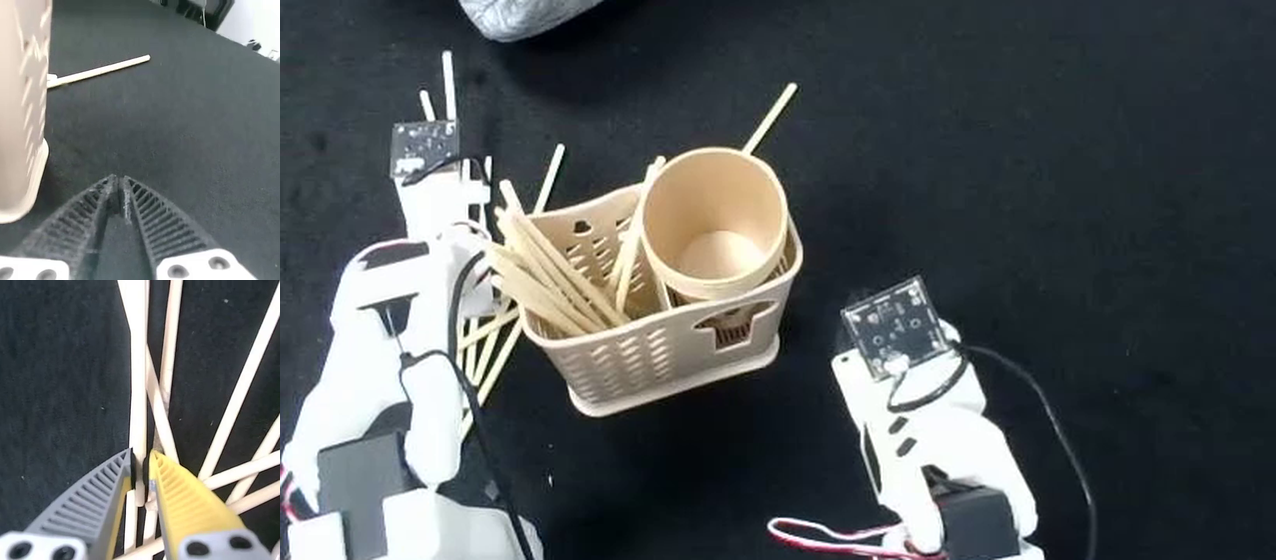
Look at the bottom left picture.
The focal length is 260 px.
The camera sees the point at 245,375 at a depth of 12.5cm.
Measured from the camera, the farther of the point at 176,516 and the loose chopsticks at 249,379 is the loose chopsticks at 249,379.
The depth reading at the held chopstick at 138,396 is 12.6cm.
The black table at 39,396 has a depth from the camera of 13.6cm.
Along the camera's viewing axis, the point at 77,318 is 13.0cm out.
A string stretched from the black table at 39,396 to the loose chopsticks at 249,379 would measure 10.3cm.
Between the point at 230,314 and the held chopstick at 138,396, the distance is 5.8cm.
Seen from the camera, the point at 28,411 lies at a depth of 13.7cm.
